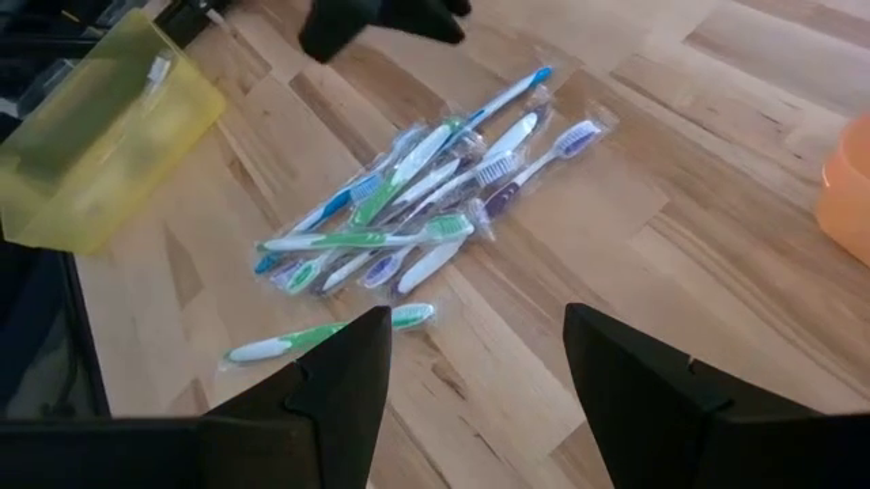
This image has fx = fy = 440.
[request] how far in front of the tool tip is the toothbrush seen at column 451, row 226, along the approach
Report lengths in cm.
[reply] ~20 cm.
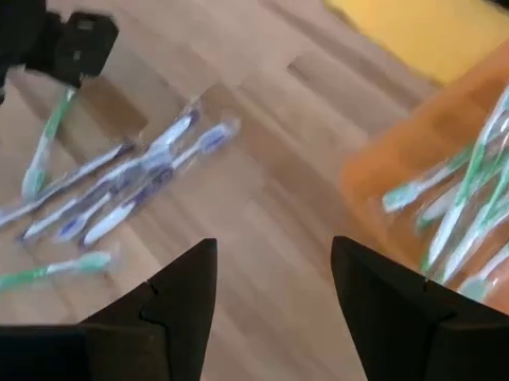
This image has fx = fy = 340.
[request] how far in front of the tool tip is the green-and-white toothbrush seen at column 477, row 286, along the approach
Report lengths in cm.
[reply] ~13 cm.
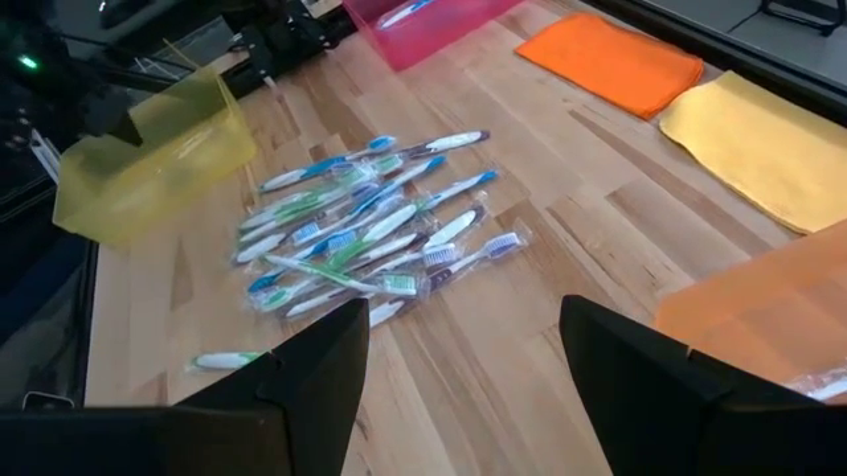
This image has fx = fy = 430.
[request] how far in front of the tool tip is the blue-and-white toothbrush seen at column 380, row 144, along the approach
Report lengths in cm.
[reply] ~42 cm.
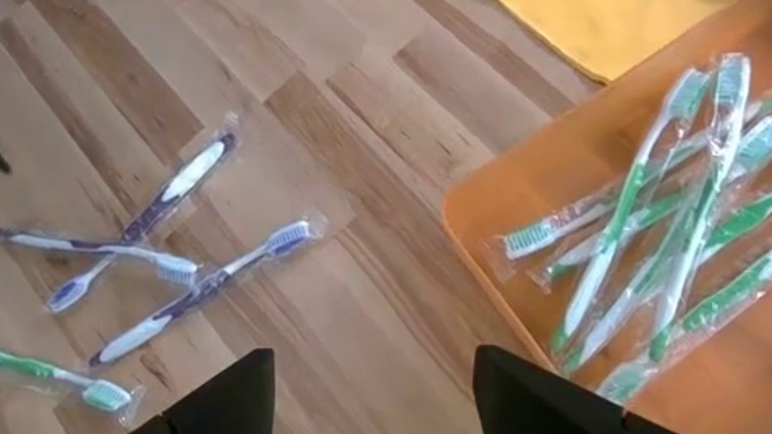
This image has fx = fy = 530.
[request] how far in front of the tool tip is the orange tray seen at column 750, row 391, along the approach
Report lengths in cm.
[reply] ~15 cm.
